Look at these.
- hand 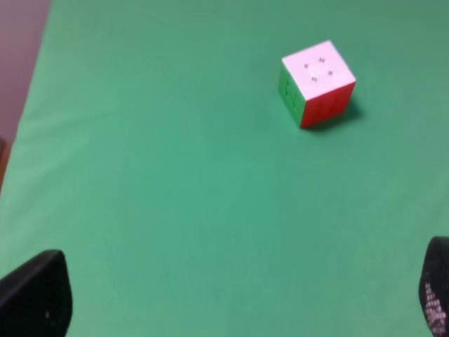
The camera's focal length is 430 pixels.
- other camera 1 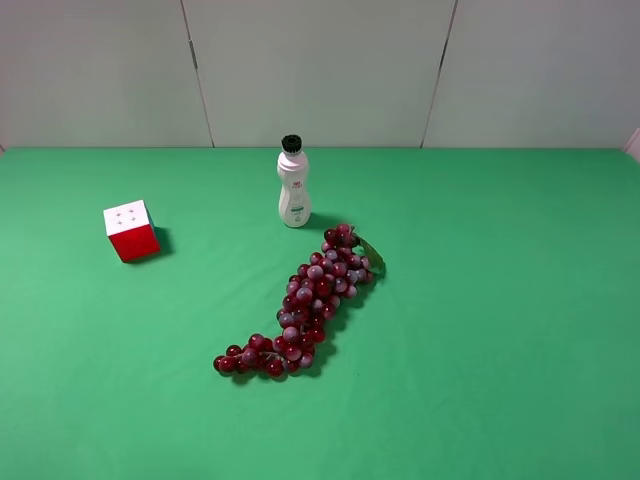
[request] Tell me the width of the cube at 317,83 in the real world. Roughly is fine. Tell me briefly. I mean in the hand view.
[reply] Best guess: 7 centimetres.
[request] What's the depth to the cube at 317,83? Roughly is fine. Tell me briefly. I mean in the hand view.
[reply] The depth is 41 centimetres.
